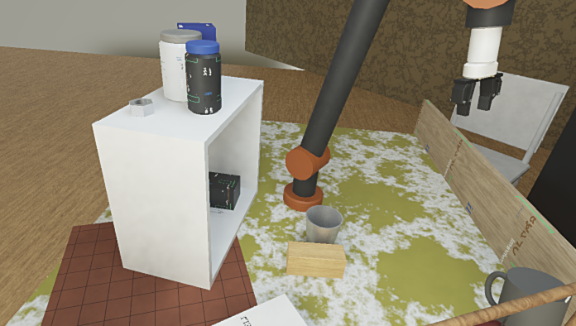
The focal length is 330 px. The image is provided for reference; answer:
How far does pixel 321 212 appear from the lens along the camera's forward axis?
2.635 feet

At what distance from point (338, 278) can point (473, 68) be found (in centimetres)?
47.6

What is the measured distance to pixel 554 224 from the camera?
149.9 centimetres

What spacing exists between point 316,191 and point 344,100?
29.1 centimetres

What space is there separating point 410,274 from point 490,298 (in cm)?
17.9

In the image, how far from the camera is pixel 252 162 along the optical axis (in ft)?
3.019

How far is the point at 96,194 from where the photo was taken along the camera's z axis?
192.8 centimetres

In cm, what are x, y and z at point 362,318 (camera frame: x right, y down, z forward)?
(14.1, 29.7, 64.7)

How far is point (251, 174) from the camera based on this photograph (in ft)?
3.085

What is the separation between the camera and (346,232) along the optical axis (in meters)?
0.859

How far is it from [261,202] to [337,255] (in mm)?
299

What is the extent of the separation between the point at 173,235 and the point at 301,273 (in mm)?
284

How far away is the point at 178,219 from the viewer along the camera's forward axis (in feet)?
1.931

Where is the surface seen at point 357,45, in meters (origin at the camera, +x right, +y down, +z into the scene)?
(0.139, -0.237, 0.683)

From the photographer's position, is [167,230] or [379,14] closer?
[167,230]

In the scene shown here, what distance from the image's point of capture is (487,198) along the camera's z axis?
90.3 centimetres

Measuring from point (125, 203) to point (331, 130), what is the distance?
0.484 meters

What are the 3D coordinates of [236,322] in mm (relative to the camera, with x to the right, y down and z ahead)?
(-89, 273, 567)

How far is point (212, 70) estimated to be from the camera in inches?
22.06
